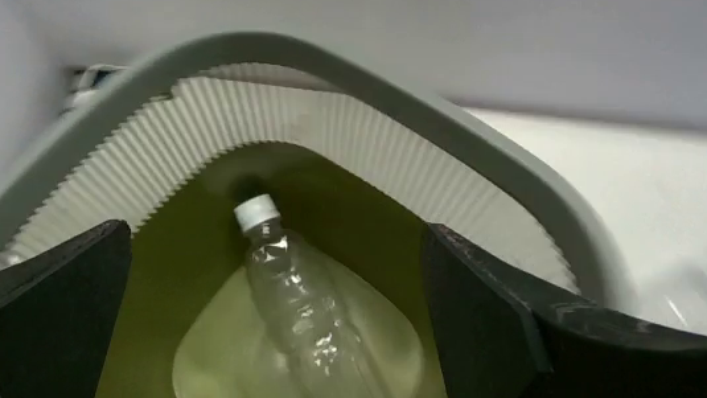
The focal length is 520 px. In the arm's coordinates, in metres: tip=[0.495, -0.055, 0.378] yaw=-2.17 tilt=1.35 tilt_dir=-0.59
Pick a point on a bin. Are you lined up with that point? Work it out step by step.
Bin: pixel (214, 111)
Where the gripper would land if lowered vertically: (295, 368)
Error right in the picture ≈ -0.042 m
Error up in the picture ≈ 0.113 m
Picture right, in the arm's axes = (cos(yaw), sin(yaw)) = (cos(-2.17), sin(-2.17)) = (-0.564, -0.826)
Picture up, in the arm's axes = (-sin(yaw), cos(yaw)) = (0.826, -0.564)
Move = error right * picture right + error up * picture up = -0.042 * (-0.564, -0.826) + 0.113 * (0.826, -0.564) = (0.117, -0.029) m
Goal = tip + move = (0.495, -0.055) + (0.117, -0.029) = (0.612, -0.084) m
Distance to move = sqrt(0.117^2 + (-0.029)^2) = 0.121 m
Lined up (within 0.02 m)? 0.121 >= 0.02, so no
